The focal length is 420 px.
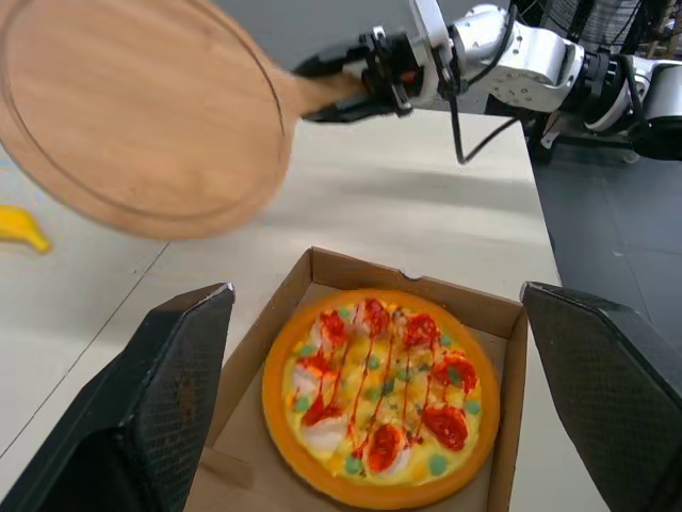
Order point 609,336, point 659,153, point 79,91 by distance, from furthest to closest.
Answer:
point 659,153, point 79,91, point 609,336

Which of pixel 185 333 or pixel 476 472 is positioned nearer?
pixel 185 333

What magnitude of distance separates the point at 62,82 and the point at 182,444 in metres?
0.248

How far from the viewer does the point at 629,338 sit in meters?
0.065

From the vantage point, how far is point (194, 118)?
0.877 feet

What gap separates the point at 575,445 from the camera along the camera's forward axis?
8.3 cm

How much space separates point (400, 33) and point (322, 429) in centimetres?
29.9

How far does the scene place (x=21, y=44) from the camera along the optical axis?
0.747 feet

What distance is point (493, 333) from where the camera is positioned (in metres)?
0.352

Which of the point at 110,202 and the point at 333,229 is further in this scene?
the point at 333,229

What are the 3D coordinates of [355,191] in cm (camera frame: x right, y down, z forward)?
(1.5, -8.0, 50.9)

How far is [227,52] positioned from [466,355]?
0.270 meters

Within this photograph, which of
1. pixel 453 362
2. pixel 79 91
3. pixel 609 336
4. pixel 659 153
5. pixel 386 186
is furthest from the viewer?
pixel 386 186

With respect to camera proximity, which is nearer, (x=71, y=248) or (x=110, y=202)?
(x=110, y=202)

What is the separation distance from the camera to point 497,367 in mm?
328

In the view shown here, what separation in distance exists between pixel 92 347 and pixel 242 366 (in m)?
0.138

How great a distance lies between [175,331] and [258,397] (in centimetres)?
25.6

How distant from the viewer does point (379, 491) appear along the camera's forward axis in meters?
0.248

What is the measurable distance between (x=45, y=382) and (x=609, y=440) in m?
0.373

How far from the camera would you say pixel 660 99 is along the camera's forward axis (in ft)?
1.159

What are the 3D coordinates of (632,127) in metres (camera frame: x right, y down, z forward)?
(0.259, -0.117, 0.373)

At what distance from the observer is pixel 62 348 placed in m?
0.342

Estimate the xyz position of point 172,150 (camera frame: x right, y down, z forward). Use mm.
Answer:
(-105, -66, 260)
